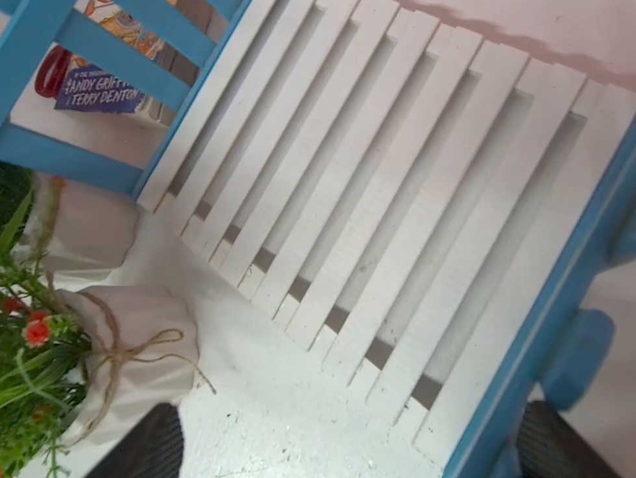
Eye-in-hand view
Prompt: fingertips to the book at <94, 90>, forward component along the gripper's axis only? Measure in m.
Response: 0.298 meters.

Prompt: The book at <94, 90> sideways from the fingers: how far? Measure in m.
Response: Something like 0.222 meters to the left.

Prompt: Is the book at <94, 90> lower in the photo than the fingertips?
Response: No.

